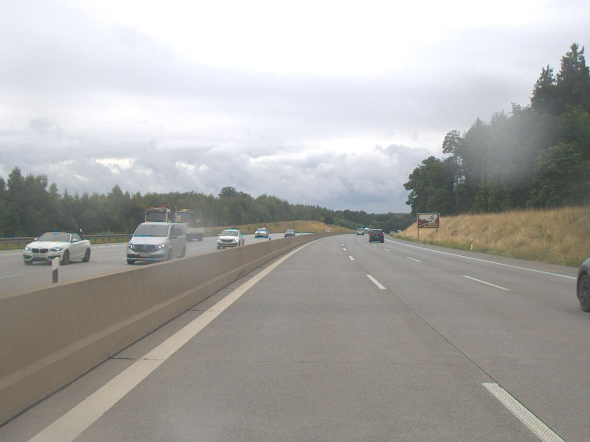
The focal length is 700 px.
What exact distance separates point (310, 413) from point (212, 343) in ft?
12.5

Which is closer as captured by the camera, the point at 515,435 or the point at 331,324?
the point at 515,435

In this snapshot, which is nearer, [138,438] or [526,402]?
[138,438]

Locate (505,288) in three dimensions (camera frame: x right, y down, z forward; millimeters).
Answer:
(5839, 1789, 19262)

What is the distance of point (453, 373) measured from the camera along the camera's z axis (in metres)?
7.53

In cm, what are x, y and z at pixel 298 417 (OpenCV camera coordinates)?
(3, 155, 582)

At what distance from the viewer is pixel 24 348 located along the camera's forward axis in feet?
20.1

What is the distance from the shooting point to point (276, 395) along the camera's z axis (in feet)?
21.5

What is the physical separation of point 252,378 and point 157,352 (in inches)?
77.3

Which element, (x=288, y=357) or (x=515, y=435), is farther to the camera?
(x=288, y=357)

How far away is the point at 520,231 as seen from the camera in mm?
63853

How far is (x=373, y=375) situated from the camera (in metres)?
7.46

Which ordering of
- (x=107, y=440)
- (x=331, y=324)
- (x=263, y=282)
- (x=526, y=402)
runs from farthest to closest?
(x=263, y=282), (x=331, y=324), (x=526, y=402), (x=107, y=440)

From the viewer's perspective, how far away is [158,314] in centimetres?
1077

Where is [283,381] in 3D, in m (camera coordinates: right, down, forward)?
(-0.11, 1.57, 7.23)

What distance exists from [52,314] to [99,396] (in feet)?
3.07

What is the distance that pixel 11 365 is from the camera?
582cm

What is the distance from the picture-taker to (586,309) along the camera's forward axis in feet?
46.6

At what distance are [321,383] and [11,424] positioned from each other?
287 cm

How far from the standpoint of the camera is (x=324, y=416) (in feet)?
19.1

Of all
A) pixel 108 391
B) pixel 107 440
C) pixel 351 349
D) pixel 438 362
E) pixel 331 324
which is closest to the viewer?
pixel 107 440

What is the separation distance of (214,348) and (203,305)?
507cm

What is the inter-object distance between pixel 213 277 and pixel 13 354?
35.9 ft
